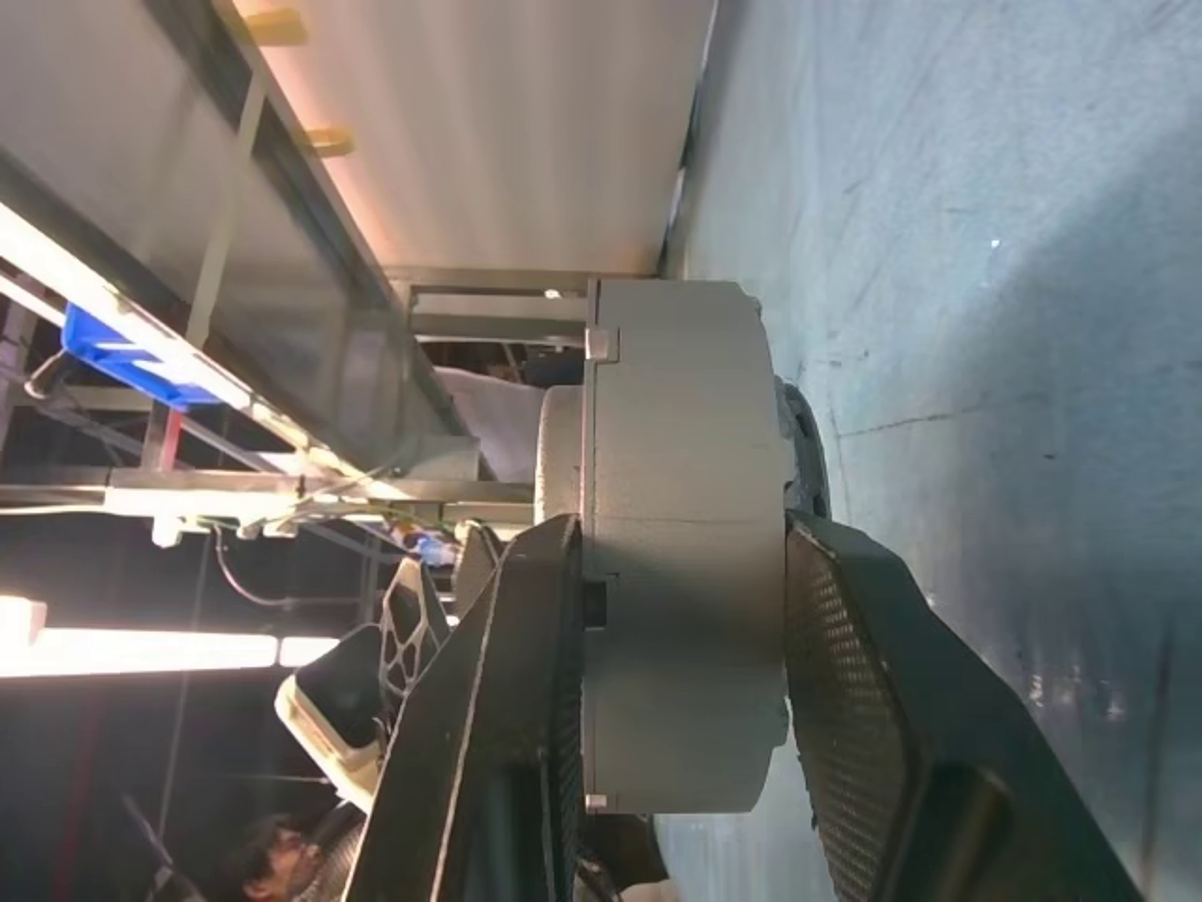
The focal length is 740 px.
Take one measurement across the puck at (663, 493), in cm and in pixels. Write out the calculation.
True size ≈ 7.6 cm
Endpoints: (659, 813), (666, 283)
Size in pixels = √((666 - 659)² + (813 - 283)²) = 530 px
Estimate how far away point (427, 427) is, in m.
1.11
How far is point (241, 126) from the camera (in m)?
0.63
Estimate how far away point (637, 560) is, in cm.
9.0
